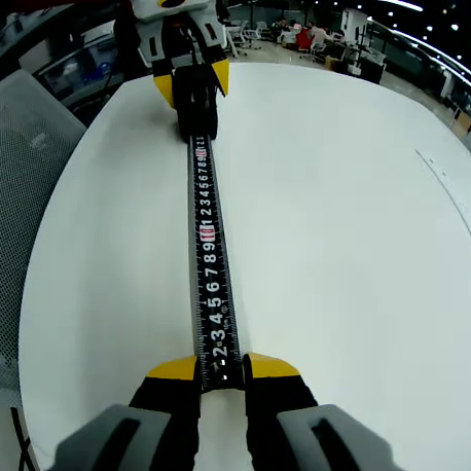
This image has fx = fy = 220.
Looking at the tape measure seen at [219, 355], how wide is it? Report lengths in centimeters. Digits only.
2.3
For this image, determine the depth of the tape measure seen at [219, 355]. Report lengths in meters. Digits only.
0.111
